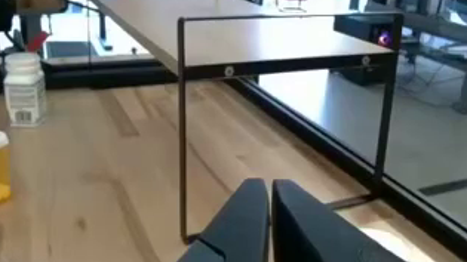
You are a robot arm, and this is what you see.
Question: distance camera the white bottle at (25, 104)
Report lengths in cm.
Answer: 57.5 centimetres

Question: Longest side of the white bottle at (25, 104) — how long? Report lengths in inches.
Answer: 3.5 inches

